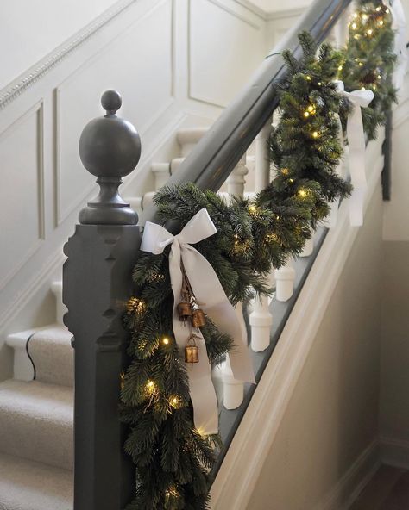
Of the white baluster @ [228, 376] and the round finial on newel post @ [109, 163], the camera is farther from the white baluster.
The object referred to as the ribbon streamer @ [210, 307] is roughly 0.4 metres long.
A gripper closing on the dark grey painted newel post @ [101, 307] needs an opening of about 0.1 metres.
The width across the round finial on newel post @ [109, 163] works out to 0.1 metres.
